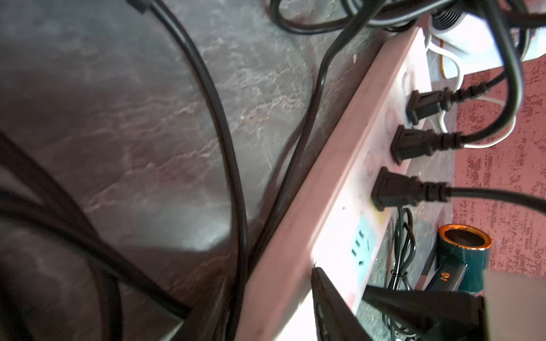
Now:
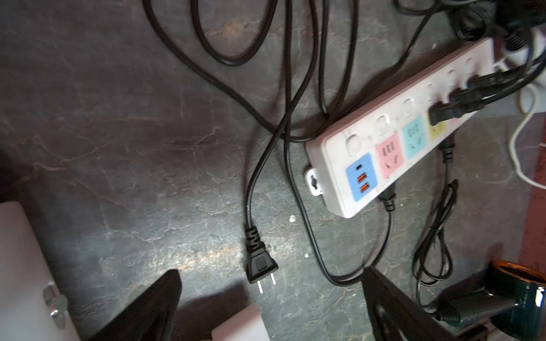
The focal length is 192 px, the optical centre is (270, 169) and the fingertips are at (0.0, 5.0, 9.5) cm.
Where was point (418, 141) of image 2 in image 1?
[367, 247]
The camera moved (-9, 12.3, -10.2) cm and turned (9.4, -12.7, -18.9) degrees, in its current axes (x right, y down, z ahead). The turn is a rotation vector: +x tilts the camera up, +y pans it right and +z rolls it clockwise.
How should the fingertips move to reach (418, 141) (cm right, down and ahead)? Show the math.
Same point in image 1: (367, 247)
Lens distortion: small
Without the rotation = (367, 247) rotated by (-9.4, 12.7, 18.9) degrees = (396, 345)
Shift in y = 345 - 141 = 204 px
Pixels from centre = 345 - 169 = 176 px
Depth = (focal length × move down - pixels from centre × move ahead) / shift = (192 × 12.3 - 176 × (-10.2)) / 204 = (2361.6 - (-1795.2)) / 204 = 4156.8 / 204 = 20.4 cm
Right of the camera ≈ 15.7 cm
Down from the camera ≈ -2.8 cm
From the fingertips = (right, down, depth) - fingertips = (15.7, -2.8, 20.4) - (0.0, 5.0, 9.5) = (15.7, -7.8, 10.9) cm
Between the fingers? no
